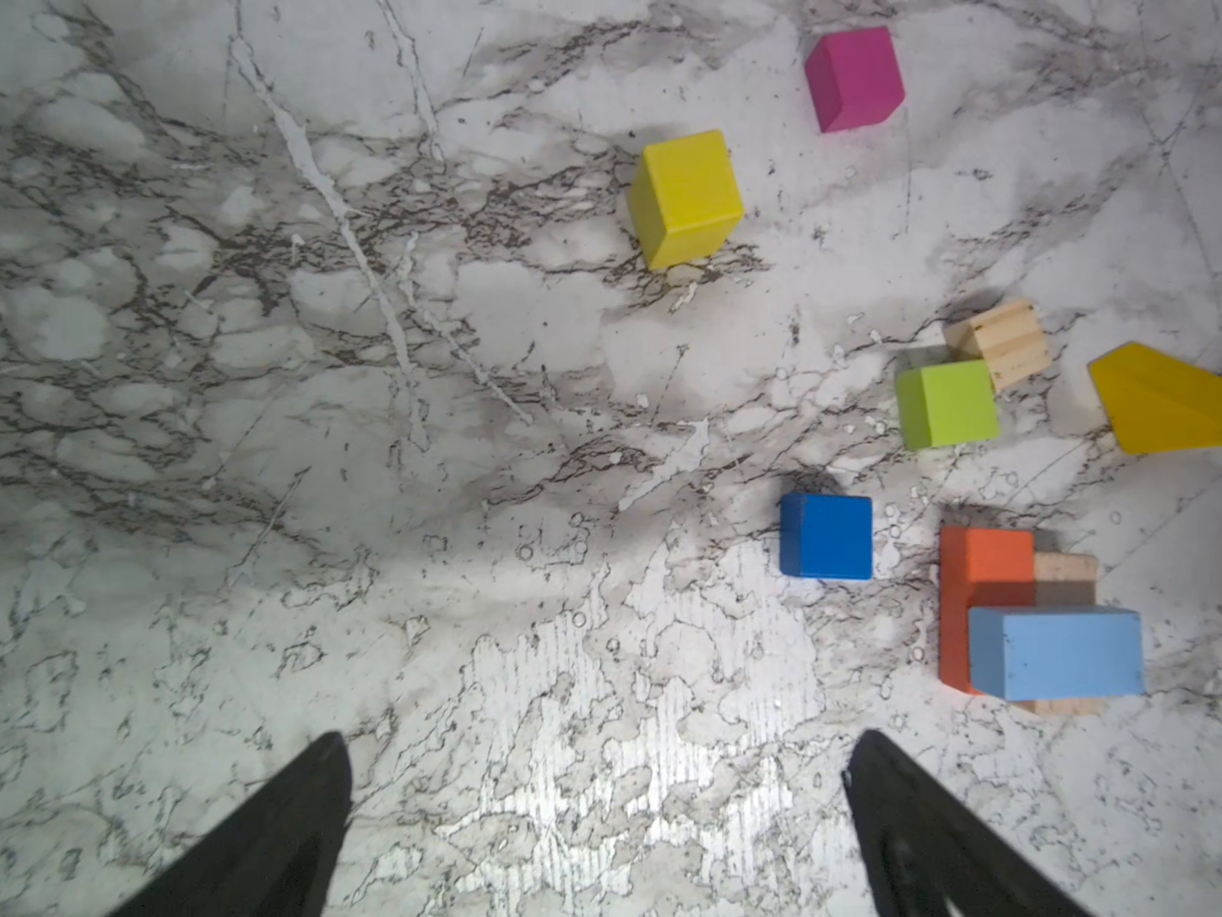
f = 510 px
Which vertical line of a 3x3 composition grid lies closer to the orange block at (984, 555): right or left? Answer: right
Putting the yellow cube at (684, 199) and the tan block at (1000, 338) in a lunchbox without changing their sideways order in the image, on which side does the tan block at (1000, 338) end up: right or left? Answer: right
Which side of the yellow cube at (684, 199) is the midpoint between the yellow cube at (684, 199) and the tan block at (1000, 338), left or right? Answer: right
